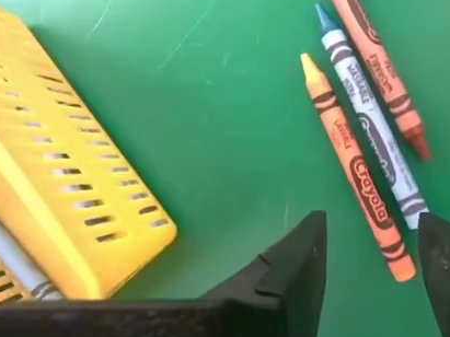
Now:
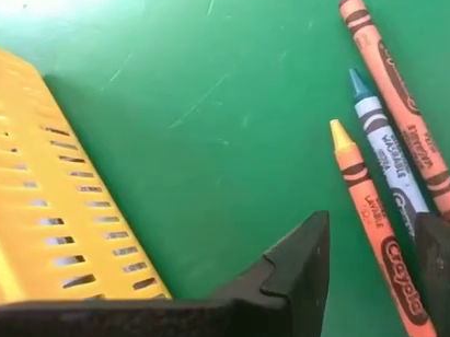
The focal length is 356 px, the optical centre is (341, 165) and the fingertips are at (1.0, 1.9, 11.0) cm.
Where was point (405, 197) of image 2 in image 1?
[370, 120]
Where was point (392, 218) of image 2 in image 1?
[359, 140]
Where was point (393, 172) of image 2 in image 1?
[358, 98]
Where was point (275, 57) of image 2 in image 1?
out of view
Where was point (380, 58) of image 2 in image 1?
out of view
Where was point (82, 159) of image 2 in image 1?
[78, 104]
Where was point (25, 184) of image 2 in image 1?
[29, 124]
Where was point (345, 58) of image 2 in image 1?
out of view
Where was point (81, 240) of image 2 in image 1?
[87, 172]
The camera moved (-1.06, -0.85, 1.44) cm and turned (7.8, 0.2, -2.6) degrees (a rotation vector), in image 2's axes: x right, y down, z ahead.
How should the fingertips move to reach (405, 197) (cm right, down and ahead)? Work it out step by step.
Same point in image 1: (370, 120)
Lens distortion: small
Without the rotation = (370, 120) rotated by (-7.8, -0.2, 2.6) degrees = (369, 170)
Shift in x = 369 − 405 = -36 px
Pixels from centre = 369 − 341 = 28 px
Depth = (focal length × move right − pixels from centre × move ahead) ÷ shift = (356 × (-1.06) − 28 × 1.44) ÷ (-36) = (-377.36 − 40.32) ÷ (-36) = -417.68 ÷ (-36) = 11.6 cm
Right of the camera = (x − centre x) × depth ÷ focal length = (405 − 341) × 11.6 ÷ 356 = 2.1 cm
Down from the camera = (y − centre y) × depth ÷ focal length = (197 − 165) × 11.6 ÷ 356 = 1.0 cm
From the fingertips = (right, down, depth) − fingertips = (2.1, 1.0, 11.6) − (1.0, 1.9, 11.0) = (1.1, -0.9, 0.6) cm
Between the fingers? maybe
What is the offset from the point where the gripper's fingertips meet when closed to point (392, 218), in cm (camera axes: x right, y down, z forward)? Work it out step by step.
Same point in image 1: (359, 140)
Lens distortion: small
Without the rotation = (359, 140) rotated by (-7.8, -0.2, 2.6) degrees = (358, 189)
Shift in x = 358 − 392 = -34 px
Pixels from centre = 358 − 341 = 17 px
Depth = (focal length × move right − pixels from centre × move ahead) ÷ shift = (356 × (-1.06) − 17 × 1.44) ÷ (-34) = (-377.36 − 24.48) ÷ (-34) = -401.84 ÷ (-34) = 11.8 cm
Right of the camera = (x − centre x) × depth ÷ focal length = (392 − 341) × 11.8 ÷ 356 = 1.7 cm
Down from the camera = (y − centre y) × depth ÷ focal length = (218 − 165) × 11.8 ÷ 356 = 1.8 cm
From the fingertips = (right, down, depth) − fingertips = (1.7, 1.8, 11.8) − (1.0, 1.9, 11.0) = (0.7, -0.1, 0.8) cm
Between the fingers? maybe
